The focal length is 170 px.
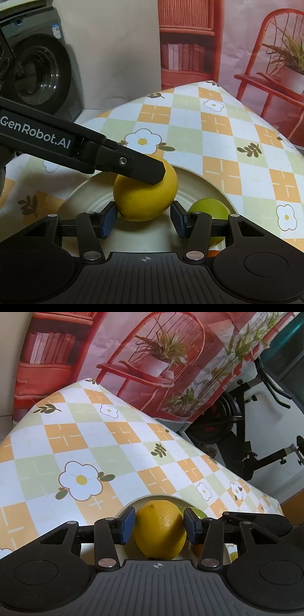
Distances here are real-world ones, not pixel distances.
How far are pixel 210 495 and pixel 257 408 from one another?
1.40 metres

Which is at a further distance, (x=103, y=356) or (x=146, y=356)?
(x=146, y=356)

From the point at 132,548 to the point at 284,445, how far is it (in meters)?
1.56

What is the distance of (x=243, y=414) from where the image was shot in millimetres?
1185

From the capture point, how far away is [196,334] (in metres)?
0.59

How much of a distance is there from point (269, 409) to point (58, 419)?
1.59 meters

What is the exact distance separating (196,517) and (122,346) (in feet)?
2.02

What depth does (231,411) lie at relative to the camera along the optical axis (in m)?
1.21

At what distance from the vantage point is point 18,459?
6.52 inches

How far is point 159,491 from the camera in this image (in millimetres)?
270

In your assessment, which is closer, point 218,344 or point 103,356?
point 103,356

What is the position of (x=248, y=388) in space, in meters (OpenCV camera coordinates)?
(0.733, -0.594, 1.106)

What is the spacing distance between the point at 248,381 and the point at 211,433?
0.55 m

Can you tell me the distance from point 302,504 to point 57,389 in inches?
51.18

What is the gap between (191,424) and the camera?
1.46 m

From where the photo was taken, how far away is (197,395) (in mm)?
1046

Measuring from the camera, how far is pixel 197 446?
1.50m

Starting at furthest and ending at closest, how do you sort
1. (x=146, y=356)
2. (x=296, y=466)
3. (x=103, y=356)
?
(x=296, y=466) → (x=146, y=356) → (x=103, y=356)

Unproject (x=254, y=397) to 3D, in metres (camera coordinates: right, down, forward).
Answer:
(0.774, -0.514, 1.092)

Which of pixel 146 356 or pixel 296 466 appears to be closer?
pixel 146 356

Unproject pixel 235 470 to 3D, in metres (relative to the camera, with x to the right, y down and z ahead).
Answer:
(0.657, 0.043, 1.270)

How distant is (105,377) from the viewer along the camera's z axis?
0.60 m

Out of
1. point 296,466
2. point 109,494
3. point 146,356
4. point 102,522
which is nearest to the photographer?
point 102,522
